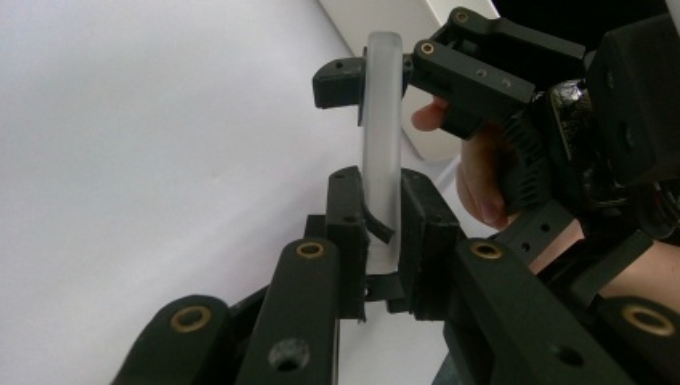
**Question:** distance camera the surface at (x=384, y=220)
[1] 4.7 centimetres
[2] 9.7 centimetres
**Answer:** 2

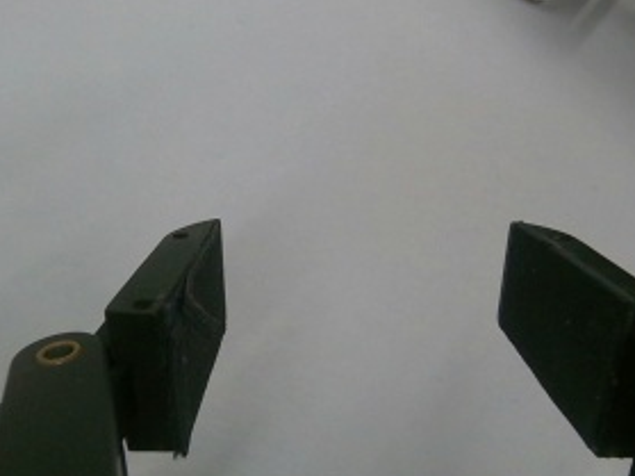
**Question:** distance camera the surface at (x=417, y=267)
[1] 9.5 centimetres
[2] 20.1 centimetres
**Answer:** 2

